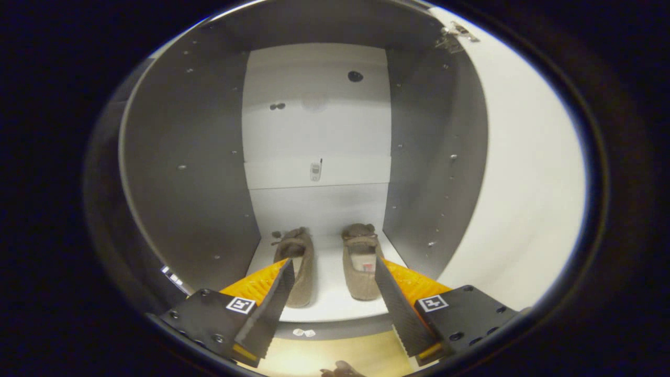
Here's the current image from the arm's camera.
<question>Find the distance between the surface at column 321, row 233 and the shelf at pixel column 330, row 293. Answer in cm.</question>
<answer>21.3 centimetres.</answer>
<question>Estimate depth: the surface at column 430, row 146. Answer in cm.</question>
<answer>22.6 centimetres.</answer>
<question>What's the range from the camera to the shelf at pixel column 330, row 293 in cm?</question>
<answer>25.8 centimetres.</answer>
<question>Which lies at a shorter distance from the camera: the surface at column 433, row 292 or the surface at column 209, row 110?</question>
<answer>The surface at column 433, row 292.</answer>
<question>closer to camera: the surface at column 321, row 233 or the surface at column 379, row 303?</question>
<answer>The surface at column 379, row 303.</answer>
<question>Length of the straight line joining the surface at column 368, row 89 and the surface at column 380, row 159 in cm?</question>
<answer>19.8 centimetres.</answer>
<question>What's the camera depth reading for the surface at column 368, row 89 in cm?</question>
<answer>32.3 centimetres.</answer>
